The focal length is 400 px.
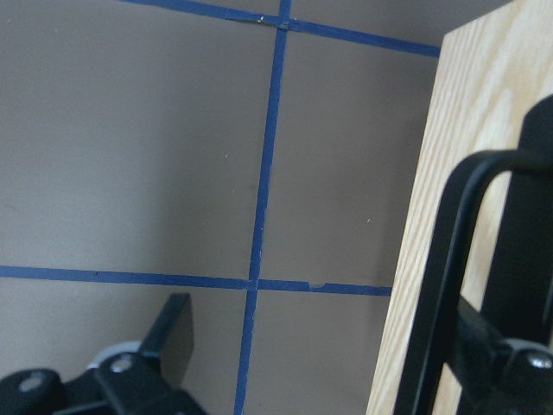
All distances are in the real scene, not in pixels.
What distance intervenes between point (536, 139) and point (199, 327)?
321 mm

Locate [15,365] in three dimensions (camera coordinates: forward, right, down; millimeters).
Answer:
(355, -238, 141)

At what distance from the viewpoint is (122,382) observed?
93mm

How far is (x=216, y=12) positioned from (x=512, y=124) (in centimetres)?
25.5

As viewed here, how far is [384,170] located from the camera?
0.389 metres

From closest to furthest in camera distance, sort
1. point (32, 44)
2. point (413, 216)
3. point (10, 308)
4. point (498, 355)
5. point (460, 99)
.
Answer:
point (498, 355) < point (460, 99) < point (413, 216) < point (32, 44) < point (10, 308)

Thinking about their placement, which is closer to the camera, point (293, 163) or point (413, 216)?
point (413, 216)

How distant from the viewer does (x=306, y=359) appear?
0.402 meters

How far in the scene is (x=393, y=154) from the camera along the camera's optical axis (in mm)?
389

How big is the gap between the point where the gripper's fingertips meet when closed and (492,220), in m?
0.108

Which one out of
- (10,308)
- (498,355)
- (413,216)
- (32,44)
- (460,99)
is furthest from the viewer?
(10,308)

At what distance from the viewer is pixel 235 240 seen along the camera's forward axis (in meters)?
0.374

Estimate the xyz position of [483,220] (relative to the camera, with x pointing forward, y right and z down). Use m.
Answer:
(0.208, 0.103, 0.007)

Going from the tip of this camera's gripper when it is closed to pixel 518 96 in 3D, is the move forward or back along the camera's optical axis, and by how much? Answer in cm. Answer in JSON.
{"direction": "forward", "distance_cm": 4.5}

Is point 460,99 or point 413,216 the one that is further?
point 413,216

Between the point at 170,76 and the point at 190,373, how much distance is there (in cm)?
27.3

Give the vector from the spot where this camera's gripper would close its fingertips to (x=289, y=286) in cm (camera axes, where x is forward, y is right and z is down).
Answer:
(22.9, -0.6, 3.9)

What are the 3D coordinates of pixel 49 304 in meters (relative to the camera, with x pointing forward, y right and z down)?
(0.354, -0.205, 0.087)

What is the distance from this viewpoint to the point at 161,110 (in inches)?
13.69

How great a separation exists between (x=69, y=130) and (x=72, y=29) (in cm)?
8.1

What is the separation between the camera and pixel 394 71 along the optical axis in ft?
1.241

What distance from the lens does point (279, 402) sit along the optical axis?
1.324ft

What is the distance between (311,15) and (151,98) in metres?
0.158

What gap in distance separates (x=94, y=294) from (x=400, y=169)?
1.002 feet

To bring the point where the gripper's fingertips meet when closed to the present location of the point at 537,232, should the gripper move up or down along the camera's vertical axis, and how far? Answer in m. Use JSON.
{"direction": "up", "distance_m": 0.030}

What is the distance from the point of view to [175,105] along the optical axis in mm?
349

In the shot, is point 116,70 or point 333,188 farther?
point 333,188
